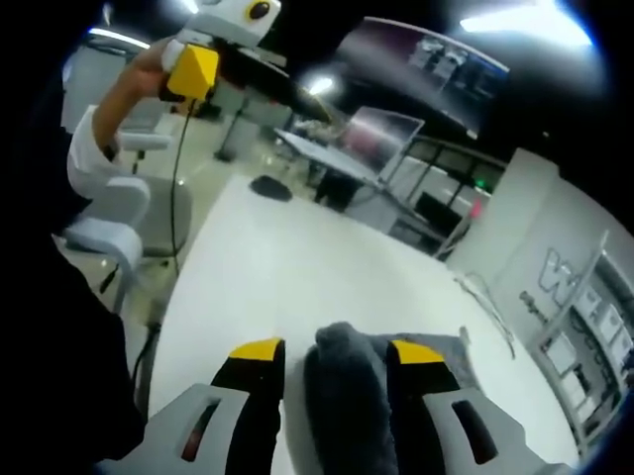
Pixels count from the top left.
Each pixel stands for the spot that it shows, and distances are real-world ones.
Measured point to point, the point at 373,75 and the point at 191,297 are 30 in apart.
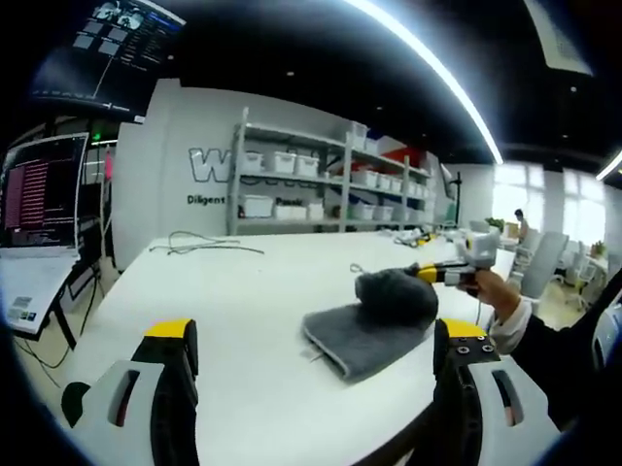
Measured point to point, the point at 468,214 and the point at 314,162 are 195 in apart.
